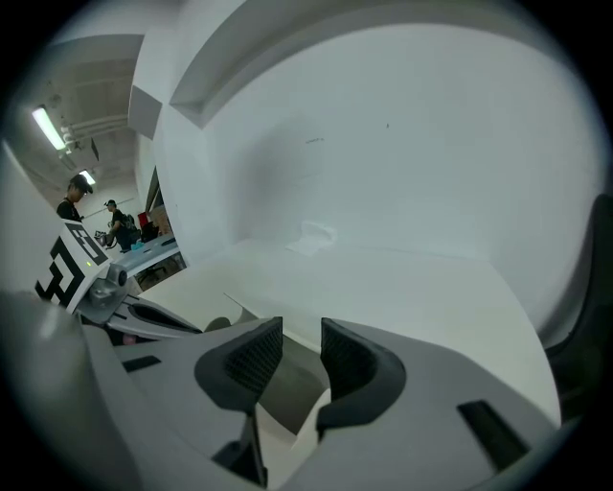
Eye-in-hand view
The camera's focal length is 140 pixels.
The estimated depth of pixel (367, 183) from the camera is 296 millimeters.
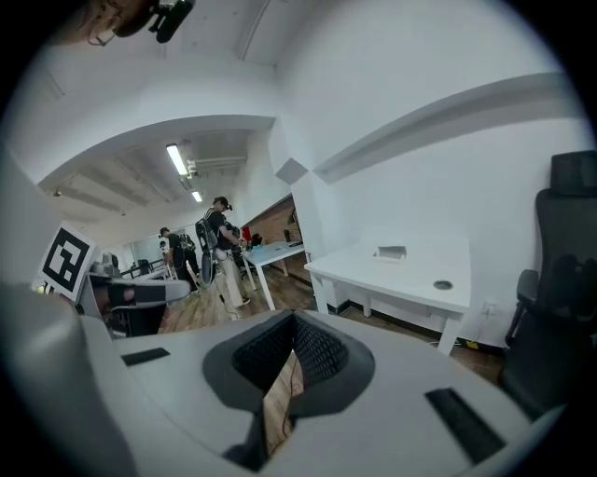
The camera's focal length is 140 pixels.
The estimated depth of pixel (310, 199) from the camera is 1317 millimeters.
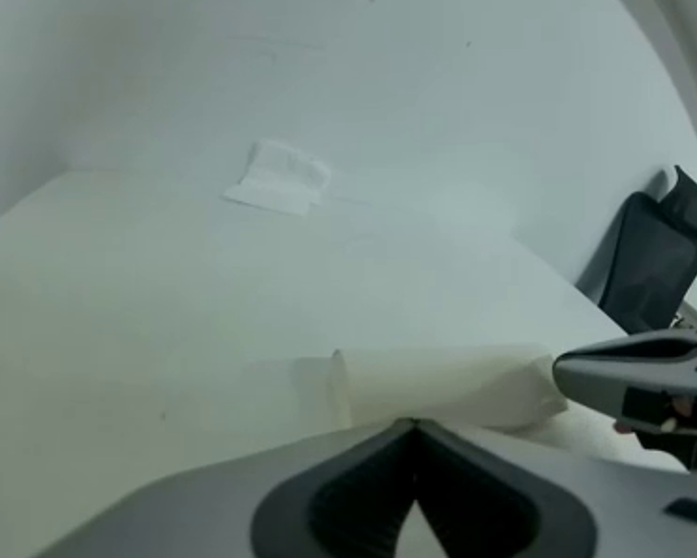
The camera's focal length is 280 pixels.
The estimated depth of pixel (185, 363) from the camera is 160 millimeters.
